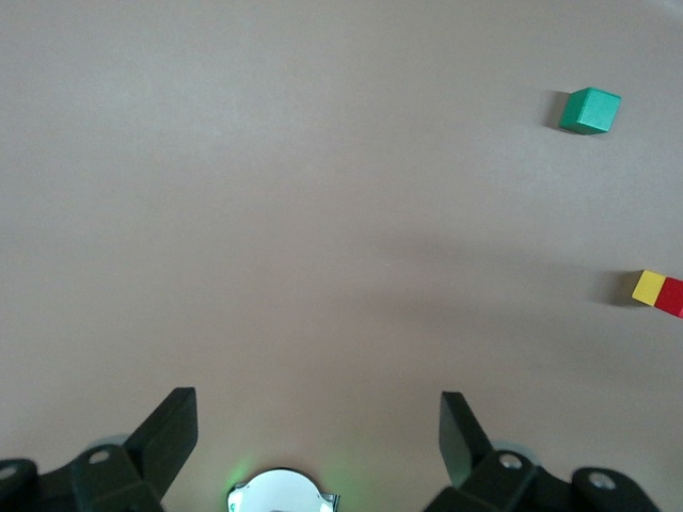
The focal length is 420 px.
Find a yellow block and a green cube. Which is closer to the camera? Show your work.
Yellow block: pixel (651, 283), depth ≈ 65.6 cm
Green cube: pixel (591, 107), depth ≈ 56.4 cm
Compare the depths: 56.4 < 65.6
Closer to the camera: green cube
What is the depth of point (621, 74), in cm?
60.3
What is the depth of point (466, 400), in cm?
71.4
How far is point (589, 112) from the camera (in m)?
0.566
